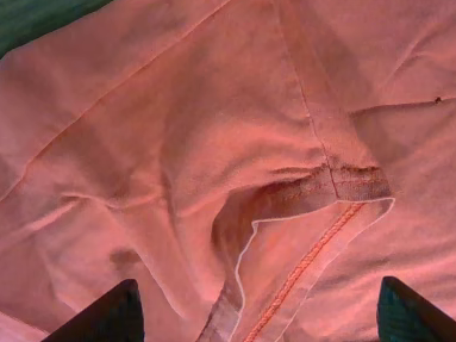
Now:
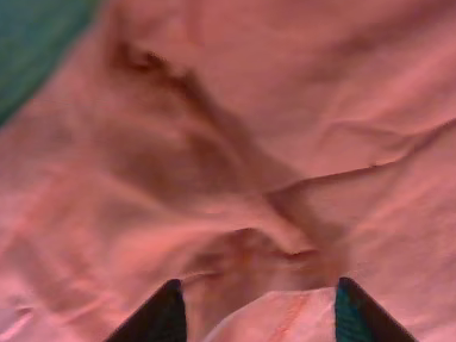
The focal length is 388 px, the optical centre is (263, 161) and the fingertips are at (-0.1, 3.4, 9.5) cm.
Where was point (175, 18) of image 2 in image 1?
out of view
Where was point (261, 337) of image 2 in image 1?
[302, 249]
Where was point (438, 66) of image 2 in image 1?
out of view
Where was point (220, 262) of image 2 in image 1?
[288, 168]
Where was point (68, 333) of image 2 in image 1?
[118, 221]
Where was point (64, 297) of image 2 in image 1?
[123, 185]
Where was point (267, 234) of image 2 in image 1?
[339, 147]
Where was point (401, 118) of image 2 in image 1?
out of view
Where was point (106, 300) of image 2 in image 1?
[162, 196]
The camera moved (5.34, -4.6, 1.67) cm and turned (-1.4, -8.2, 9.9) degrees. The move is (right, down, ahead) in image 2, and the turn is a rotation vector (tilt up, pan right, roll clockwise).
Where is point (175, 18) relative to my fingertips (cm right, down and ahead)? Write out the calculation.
Same point in image 1: out of view, so can't triangulate
Estimated depth ≈ 13.6 cm
Right of the camera = (x - centre x) · depth / focal length = (175 - 263) · 13.6 / 388 = -3.1 cm
Down from the camera = (y - centre y) · depth / focal length = (18 - 161) · 13.6 / 388 = -5.0 cm
Offset = (right, down, depth) - fingertips = (-3.1, -5.0, 13.6) - (-0.1, 3.4, 9.5) = (-3.0, -8.4, 4.1) cm
Is that point where the fingertips would close? no
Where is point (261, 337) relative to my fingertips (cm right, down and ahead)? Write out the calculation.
Same point in image 1: (302, 249)
Lens distortion: small
With the camera's turn undone = (302, 249) rotated by (1.4, 8.2, -9.9) degrees = (373, 228)
Parallax in x = 373 - 261 = 112 px
Pixels from centre = 373 - 263 = 110 px
Depth = (focal length · move right - pixels from centre · move ahead) / parallax = (388 · 5.34 - 110 · 1.67) / 112 = (2071.92 - 183.7) / 112 = 1888.22 / 112 = 16.9 cm
Right of the camera = (x - centre x) · depth / focal length = (261 - 263) · 16.9 / 388 = -0.1 cm
Down from the camera = (y - centre y) · depth / focal length = (337 - 161) · 16.9 / 388 = 7.7 cm
Offset = (right, down, depth) - fingertips = (-0.1, 7.7, 16.9) - (-0.1, 3.4, 9.5) = (0.0, 4.3, 7.4) cm
Is that point where the fingertips would close? no
